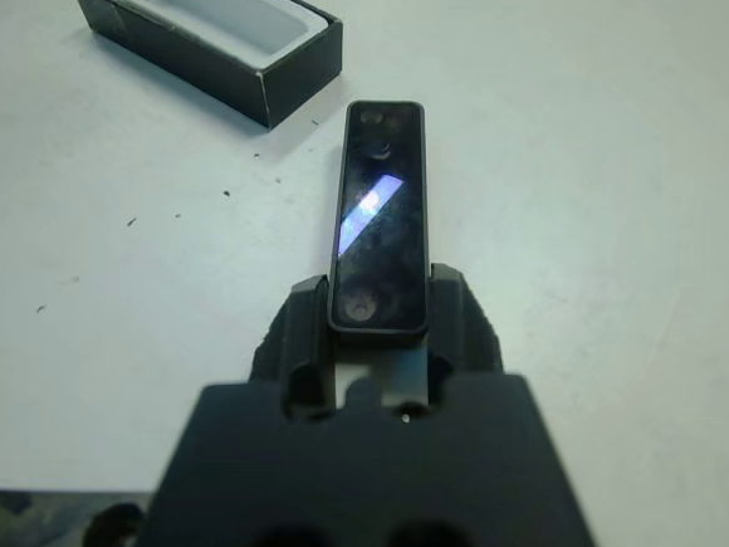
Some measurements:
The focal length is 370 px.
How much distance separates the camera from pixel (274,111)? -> 0.144m or so.
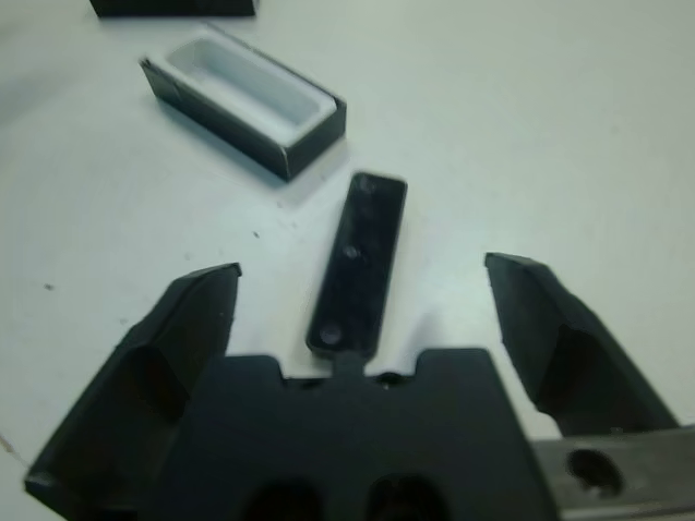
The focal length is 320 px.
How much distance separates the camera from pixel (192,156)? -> 0.176m or so.
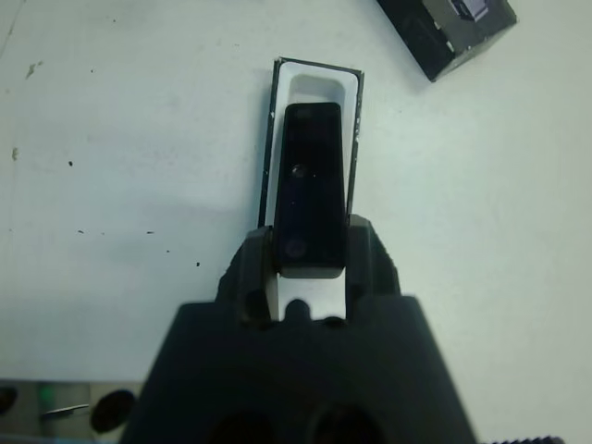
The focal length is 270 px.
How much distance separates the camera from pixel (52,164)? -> 0.151m or so.
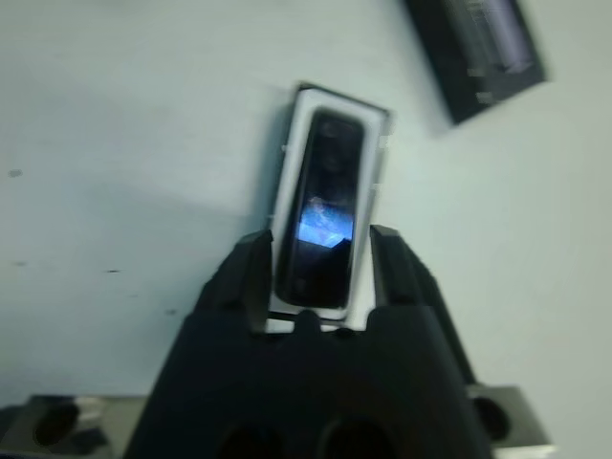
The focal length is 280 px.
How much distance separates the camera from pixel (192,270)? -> 0.137m or so.
